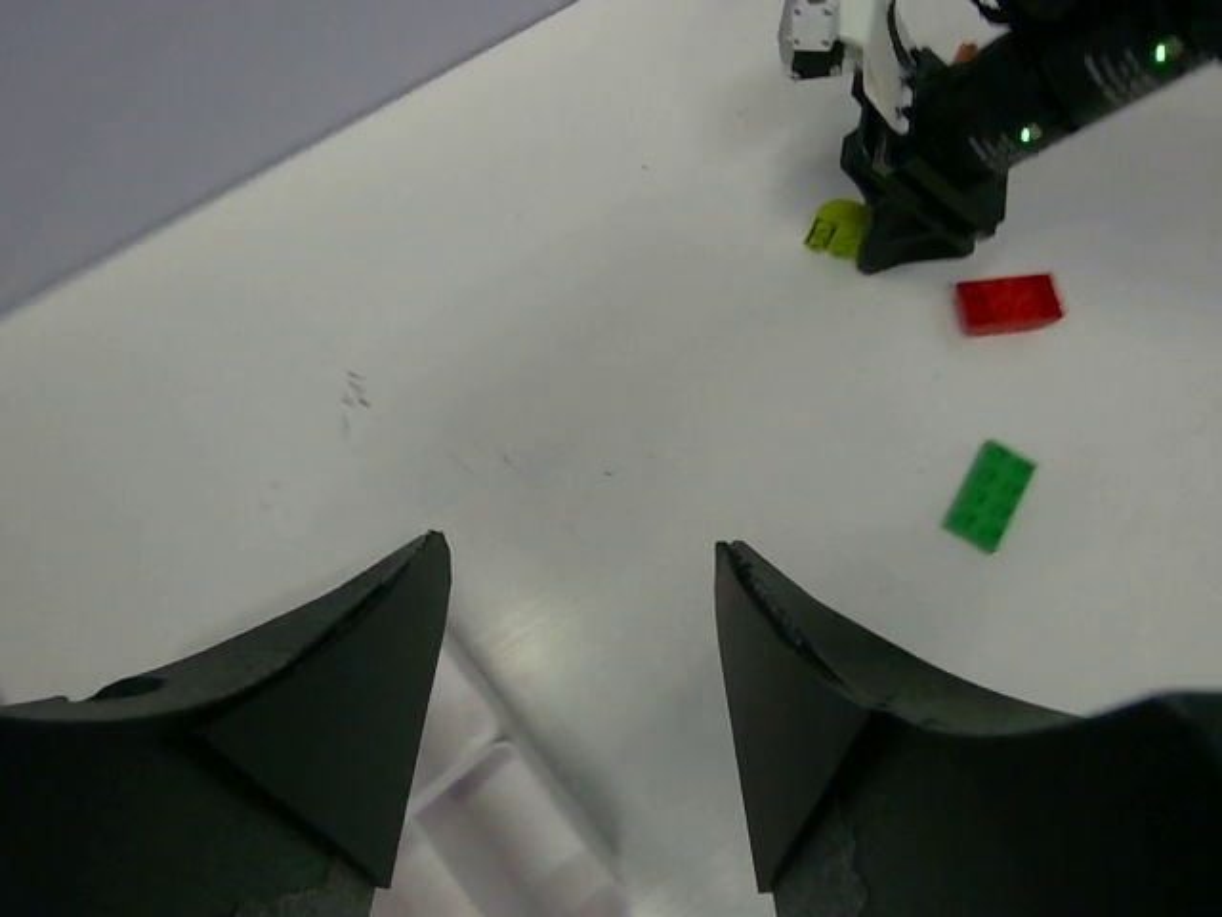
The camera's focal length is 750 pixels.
### Does the yellow-green lego @ x=842, y=220 lie within pixel columns 0 to width / 2?
[a] no
[b] yes
[a]

### To hold on to the yellow-green lego @ x=842, y=220 for as long as possible while panning, which way should the camera go, left or right?
[a] right
[b] left
[a]

### Panning which way, right or left, would carry the small red brick @ x=1007, y=304 out of view before it ever reaches the centre?
[a] left
[b] right
[a]

